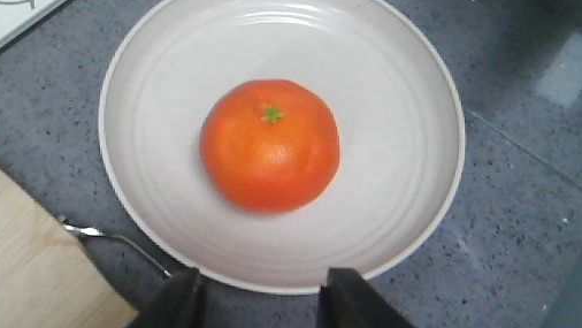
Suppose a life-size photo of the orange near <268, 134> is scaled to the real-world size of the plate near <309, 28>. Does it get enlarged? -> Yes.
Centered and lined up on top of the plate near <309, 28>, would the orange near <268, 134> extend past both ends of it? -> No.
